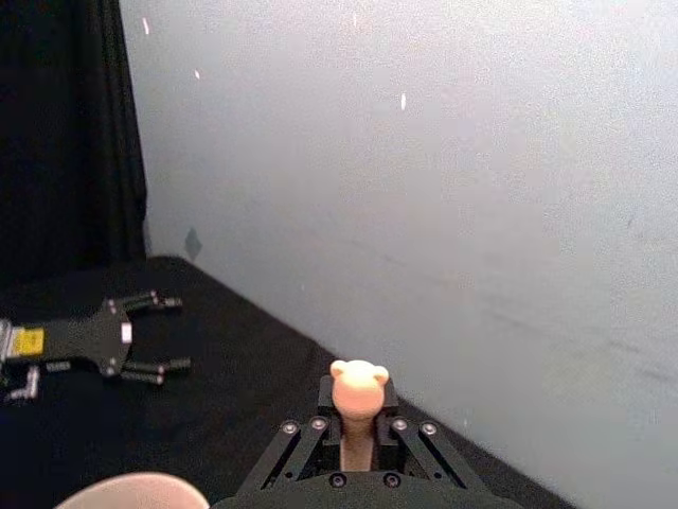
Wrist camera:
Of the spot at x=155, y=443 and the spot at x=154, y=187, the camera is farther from the spot at x=154, y=187.
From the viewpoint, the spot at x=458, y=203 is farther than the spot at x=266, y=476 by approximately 326 mm.
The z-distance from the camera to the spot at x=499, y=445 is 468 mm.
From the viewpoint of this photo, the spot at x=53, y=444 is 432 mm away.
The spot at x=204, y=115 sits 717 mm from the camera.
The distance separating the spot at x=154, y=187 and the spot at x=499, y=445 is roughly 822 mm.
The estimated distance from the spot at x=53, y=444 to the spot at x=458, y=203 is 492 mm.
